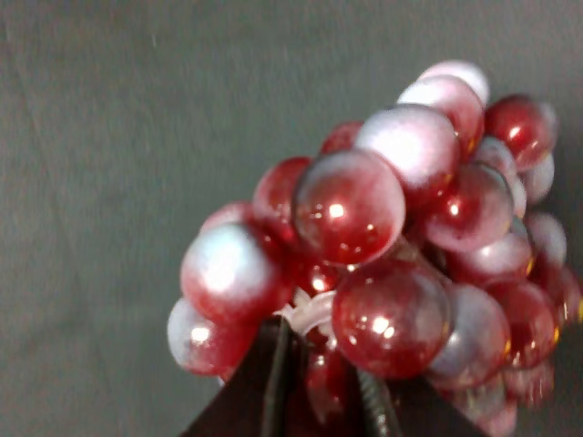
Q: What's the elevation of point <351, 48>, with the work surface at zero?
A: 0.0 inches
